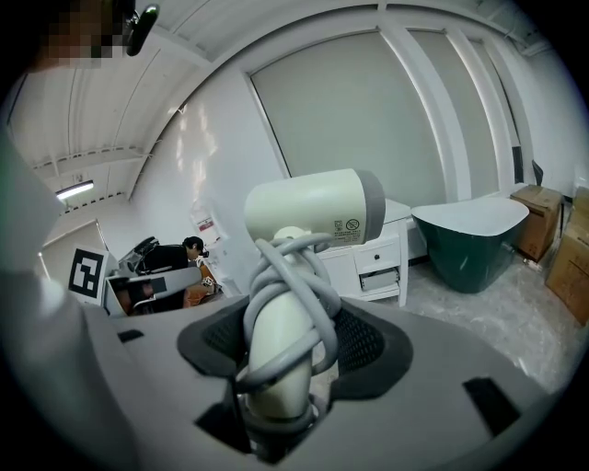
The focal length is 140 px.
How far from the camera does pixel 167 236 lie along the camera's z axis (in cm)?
217.7

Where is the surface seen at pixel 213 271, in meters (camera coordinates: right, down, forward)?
(-1.027, 0.519, 1.605)

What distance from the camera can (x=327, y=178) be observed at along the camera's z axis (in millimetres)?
106

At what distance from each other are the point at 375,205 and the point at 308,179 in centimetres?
5.6

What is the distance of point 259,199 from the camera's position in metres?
0.111

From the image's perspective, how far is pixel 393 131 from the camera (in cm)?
94.4

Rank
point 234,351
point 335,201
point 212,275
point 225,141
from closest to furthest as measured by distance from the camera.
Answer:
1. point 234,351
2. point 335,201
3. point 225,141
4. point 212,275

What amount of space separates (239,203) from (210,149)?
29.21 inches

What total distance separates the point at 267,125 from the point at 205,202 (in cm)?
117.2

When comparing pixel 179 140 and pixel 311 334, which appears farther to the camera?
pixel 179 140

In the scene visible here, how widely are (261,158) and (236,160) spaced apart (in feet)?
1.001

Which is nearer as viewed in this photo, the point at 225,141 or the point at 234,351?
the point at 234,351

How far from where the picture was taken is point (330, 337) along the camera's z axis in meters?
0.063

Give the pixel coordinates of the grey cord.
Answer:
(294, 277)

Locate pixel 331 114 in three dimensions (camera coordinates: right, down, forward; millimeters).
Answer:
(348, -1083, 1040)

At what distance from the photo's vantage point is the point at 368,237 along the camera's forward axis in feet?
0.341

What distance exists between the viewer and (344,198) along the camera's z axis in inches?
3.86

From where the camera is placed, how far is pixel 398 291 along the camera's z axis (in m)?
0.839
